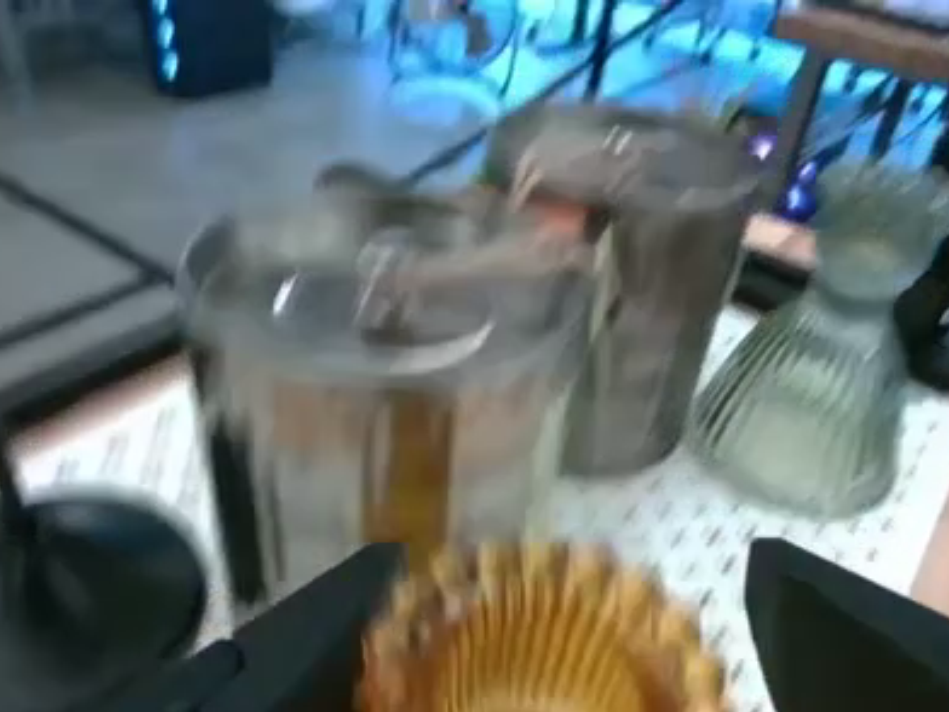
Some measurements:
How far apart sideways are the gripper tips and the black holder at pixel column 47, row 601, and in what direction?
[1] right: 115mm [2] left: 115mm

2

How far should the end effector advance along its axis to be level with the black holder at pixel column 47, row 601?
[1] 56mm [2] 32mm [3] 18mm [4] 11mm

1

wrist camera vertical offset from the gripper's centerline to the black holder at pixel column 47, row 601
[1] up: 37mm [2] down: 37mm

2

